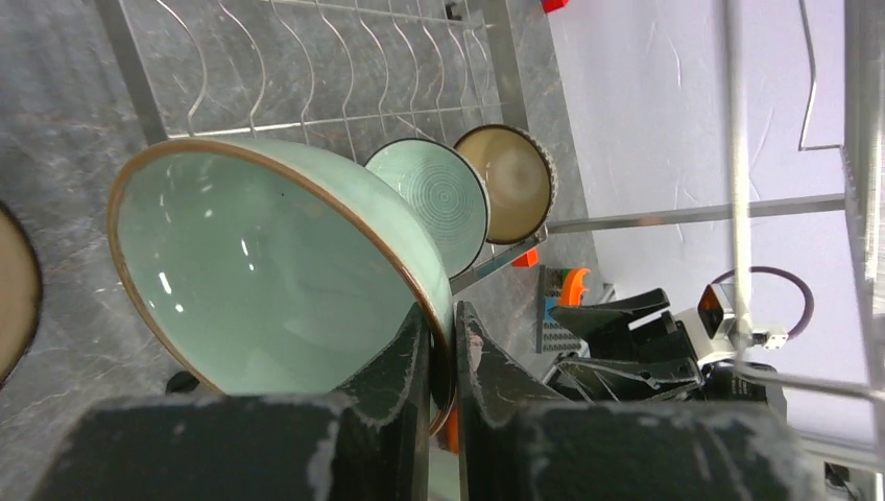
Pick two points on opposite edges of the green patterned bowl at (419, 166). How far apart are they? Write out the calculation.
Physical size ≈ 10.0 cm
Edge pixels: (399, 140), (481, 249)
Size in the image = √((481 − 399)² + (249 − 140)²) = 136 px
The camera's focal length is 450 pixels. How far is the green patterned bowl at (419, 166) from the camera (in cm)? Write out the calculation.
Distance from the camera = focal length × physical size / size in the image = 450 × 10.0 / 136 = 33.1 cm
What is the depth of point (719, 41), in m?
0.618
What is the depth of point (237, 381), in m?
0.176
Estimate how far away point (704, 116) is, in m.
0.665
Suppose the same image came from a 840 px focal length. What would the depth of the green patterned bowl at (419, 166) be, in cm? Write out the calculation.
Distance from the camera = focal length × physical size / size in the image = 840 × 10.0 / 136 = 61.8 cm
